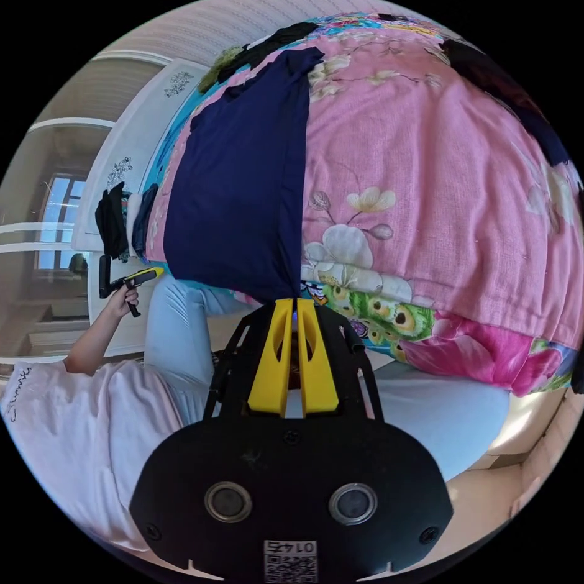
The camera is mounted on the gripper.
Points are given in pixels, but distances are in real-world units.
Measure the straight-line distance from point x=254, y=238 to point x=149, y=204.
32.4 inches
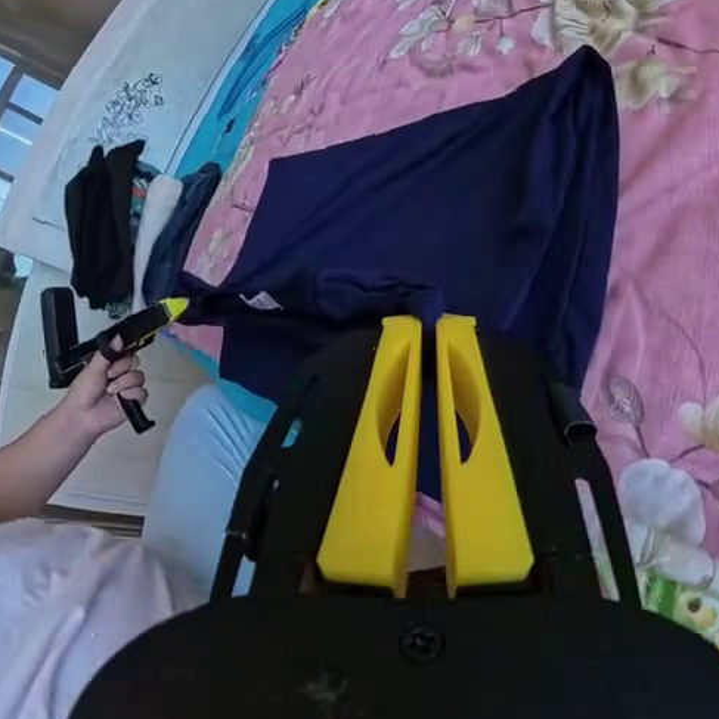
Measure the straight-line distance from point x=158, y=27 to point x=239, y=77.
14.9 inches
